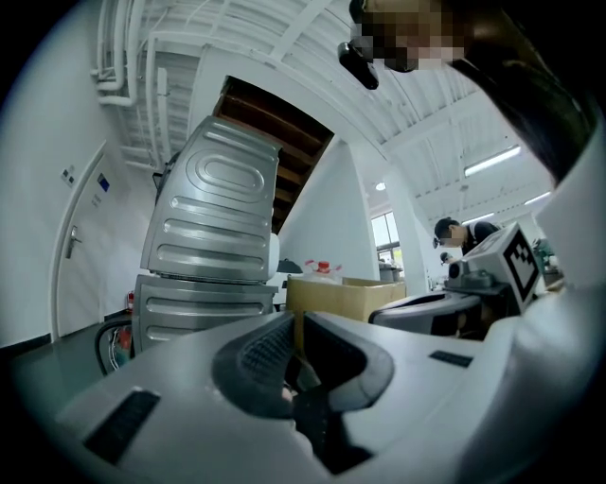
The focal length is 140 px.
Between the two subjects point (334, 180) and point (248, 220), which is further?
point (334, 180)

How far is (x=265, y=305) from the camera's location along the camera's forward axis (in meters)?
0.525

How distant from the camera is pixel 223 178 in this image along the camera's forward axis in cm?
52.8

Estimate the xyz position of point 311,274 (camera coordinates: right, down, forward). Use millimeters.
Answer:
(53, 173, 775)

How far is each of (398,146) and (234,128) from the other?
1862 mm

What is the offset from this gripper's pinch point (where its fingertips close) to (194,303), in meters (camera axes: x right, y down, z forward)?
(-0.356, 0.143, 0.268)

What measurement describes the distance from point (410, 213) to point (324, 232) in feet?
3.663

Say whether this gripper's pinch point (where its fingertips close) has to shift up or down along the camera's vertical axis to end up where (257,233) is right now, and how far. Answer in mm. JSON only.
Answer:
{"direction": "up", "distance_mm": 92}

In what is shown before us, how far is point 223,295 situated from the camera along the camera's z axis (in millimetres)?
442

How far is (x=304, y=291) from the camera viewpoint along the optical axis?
734 mm

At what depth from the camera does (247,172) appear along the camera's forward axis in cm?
60.1

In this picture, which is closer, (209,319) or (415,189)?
(209,319)

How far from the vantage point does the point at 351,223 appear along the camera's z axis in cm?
120.8

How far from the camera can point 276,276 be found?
1.246 meters

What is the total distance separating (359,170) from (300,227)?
0.978 metres

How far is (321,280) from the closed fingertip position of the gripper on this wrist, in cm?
59.8

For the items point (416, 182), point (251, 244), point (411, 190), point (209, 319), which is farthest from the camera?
point (411, 190)

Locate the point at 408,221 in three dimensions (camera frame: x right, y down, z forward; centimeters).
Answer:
(128.5, -26.3, 149.2)

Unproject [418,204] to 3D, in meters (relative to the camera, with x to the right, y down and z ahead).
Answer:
(2.792, -0.937, 2.845)

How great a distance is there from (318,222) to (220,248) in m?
1.234

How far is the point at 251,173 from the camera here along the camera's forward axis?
0.614 meters

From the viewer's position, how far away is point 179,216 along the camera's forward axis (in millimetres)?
401

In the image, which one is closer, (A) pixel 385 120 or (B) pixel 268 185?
(B) pixel 268 185

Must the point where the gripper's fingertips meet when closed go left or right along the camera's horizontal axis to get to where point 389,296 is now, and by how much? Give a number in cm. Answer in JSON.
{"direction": "right", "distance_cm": 39.7}

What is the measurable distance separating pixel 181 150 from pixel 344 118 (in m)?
1.392

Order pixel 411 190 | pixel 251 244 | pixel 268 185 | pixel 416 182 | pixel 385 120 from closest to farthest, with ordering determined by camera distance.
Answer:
1. pixel 251 244
2. pixel 268 185
3. pixel 385 120
4. pixel 416 182
5. pixel 411 190

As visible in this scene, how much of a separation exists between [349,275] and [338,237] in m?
0.367
